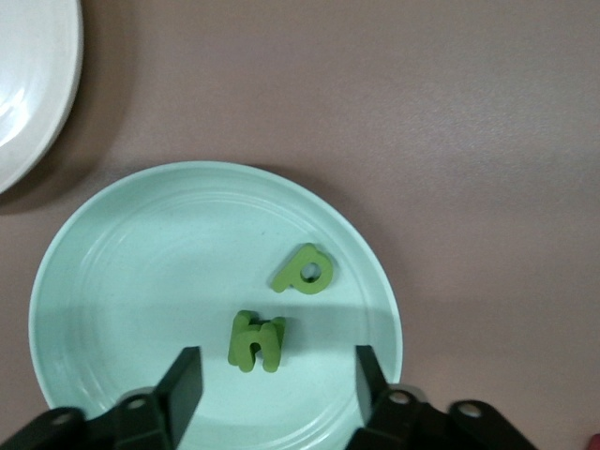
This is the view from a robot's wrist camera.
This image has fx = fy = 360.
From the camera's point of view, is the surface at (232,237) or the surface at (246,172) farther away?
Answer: Farther: the surface at (232,237)
